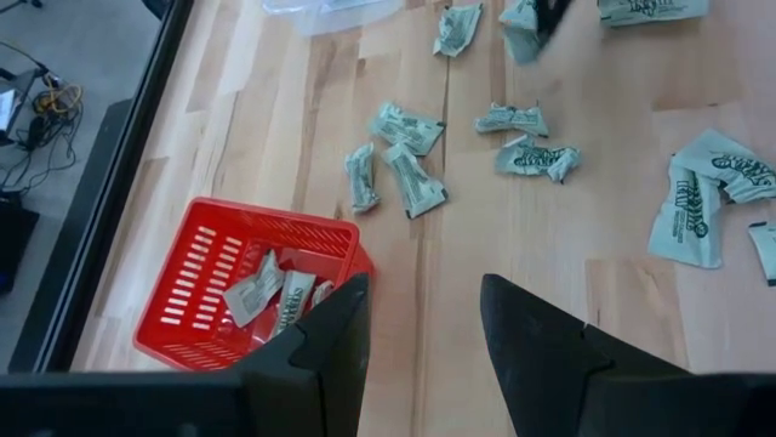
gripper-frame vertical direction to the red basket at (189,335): down
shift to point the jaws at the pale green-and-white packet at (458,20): 4 centimetres to the right, 10 centimetres up
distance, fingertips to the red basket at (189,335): 25 centimetres
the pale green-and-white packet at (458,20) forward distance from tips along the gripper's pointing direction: 26 centimetres
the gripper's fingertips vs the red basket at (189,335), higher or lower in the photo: higher
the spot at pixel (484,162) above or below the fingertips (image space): above
